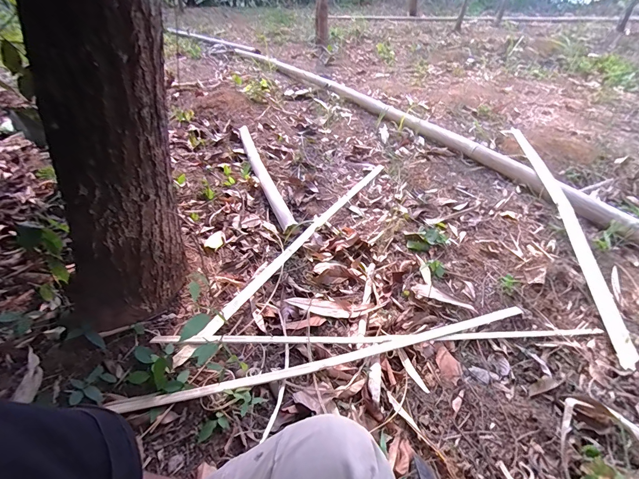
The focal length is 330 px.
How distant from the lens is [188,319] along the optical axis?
0.76 meters

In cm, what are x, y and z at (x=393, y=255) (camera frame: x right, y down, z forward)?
(21.2, 4.7, 95.5)

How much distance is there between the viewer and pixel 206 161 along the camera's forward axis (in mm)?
1433

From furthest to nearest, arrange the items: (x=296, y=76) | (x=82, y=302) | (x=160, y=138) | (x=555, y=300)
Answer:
1. (x=296, y=76)
2. (x=555, y=300)
3. (x=82, y=302)
4. (x=160, y=138)

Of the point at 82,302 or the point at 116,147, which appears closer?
the point at 116,147

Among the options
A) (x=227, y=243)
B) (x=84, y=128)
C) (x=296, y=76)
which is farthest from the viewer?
(x=296, y=76)

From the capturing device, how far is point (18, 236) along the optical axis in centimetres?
110.1

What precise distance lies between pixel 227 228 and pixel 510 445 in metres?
0.86

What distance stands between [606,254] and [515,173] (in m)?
0.46

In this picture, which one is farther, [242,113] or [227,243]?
[242,113]

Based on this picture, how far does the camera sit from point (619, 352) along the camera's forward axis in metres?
0.70

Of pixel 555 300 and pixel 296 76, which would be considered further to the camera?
pixel 296 76

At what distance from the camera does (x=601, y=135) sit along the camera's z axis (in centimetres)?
161.9

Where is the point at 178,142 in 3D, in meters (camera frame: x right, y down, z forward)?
(-0.691, -0.475, 1.644)

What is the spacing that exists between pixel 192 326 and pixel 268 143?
105.3 cm

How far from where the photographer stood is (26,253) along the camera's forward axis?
101.2 cm

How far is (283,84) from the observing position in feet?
8.01

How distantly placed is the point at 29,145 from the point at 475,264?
7.380ft

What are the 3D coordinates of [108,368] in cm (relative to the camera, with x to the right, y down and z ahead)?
(-41.7, 25.5, 66.2)

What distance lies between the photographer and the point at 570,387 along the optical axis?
2.186 ft

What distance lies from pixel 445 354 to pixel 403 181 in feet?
2.49

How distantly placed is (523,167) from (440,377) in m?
0.96

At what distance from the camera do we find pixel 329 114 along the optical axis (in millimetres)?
1906
